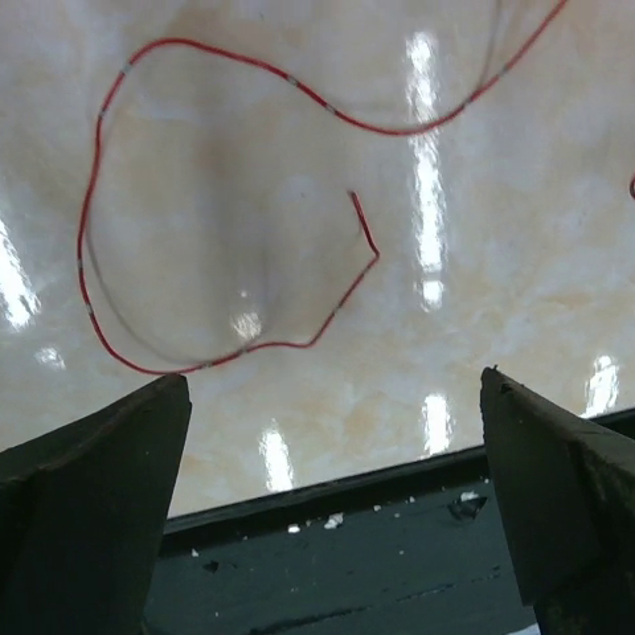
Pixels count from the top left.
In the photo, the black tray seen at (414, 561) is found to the right of the gripper.
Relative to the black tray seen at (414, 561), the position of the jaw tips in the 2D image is higher.
